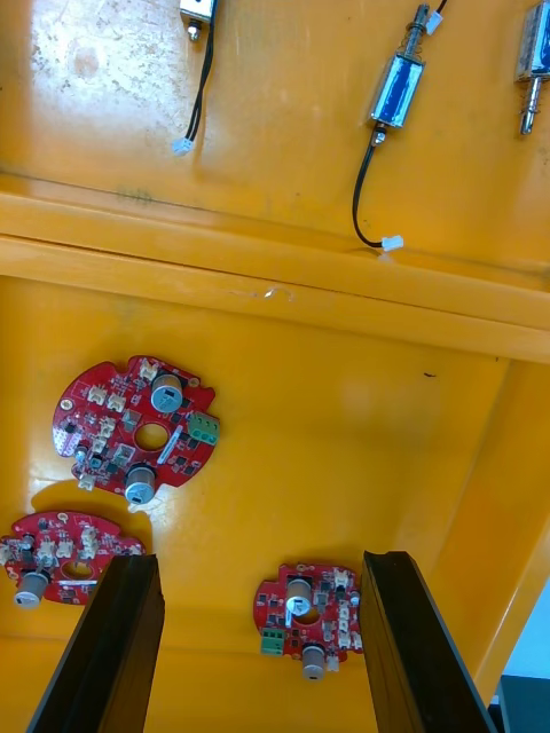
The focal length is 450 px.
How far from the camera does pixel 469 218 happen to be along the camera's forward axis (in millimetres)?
238

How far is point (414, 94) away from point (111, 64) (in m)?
0.145

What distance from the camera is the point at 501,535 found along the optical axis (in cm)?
25.4

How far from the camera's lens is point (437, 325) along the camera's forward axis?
0.188 m

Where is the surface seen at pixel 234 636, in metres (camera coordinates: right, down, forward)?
(-0.022, 0.207, 0.328)

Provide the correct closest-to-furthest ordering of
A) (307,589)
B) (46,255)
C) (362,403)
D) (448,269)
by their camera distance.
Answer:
(46,255), (448,269), (362,403), (307,589)

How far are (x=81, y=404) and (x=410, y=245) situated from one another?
198 millimetres

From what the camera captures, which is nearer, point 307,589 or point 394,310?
point 394,310

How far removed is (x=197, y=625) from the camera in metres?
0.323

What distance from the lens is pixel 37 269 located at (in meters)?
0.173

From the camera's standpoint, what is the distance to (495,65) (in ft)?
0.702

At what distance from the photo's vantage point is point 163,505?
0.940ft

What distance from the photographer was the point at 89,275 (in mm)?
175

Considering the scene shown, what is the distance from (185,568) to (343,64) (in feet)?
1.024

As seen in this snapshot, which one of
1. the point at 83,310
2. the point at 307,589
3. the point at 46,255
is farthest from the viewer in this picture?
the point at 307,589

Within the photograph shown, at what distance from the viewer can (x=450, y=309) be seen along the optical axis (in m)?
0.187

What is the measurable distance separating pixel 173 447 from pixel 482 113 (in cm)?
24.2

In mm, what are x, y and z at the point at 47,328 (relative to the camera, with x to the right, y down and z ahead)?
(-118, -15, 244)

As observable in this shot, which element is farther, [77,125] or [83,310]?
[83,310]

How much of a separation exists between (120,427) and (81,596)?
0.138 metres

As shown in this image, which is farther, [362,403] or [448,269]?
[362,403]

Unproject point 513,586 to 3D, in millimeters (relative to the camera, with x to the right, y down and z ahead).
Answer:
(134, 124, 238)

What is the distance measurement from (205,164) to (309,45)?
0.073 metres
